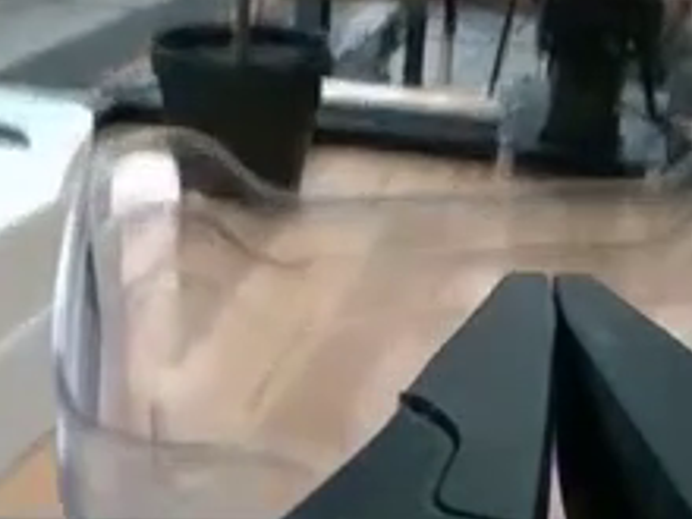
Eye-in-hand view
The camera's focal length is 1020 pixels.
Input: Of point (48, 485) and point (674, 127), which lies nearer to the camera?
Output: point (48, 485)
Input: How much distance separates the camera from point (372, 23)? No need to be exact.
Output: 1937mm
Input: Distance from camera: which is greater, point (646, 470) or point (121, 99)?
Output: point (121, 99)
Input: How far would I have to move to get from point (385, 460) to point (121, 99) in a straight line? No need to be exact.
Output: 789mm
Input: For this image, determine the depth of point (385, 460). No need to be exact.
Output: 67mm
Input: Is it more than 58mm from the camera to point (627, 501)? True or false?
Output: true
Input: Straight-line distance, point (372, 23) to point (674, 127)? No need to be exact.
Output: 1248mm
